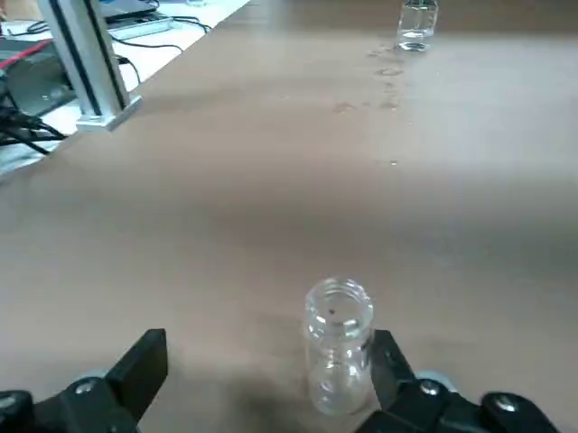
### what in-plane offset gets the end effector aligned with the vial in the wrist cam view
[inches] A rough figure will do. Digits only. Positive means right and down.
[1, 0]

